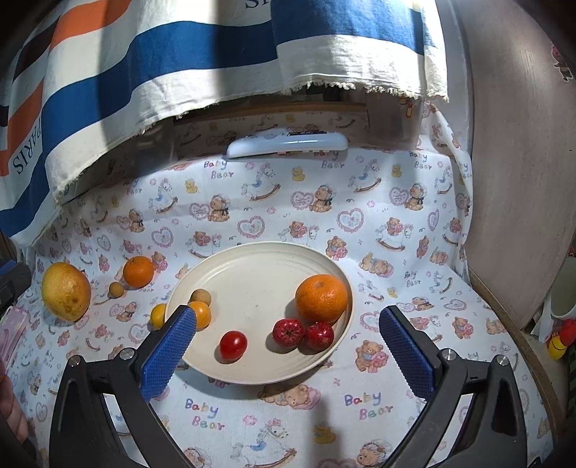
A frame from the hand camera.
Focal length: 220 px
Please report the distance between the lens and the point at <126, 325>.
Roughly 20.7 centimetres
Please report the distance between the lens and the point at <169, 274>.
Roughly 29.3 centimetres
Please report the distance between the lens and the point at <200, 387>.
Roughly 15.2 centimetres
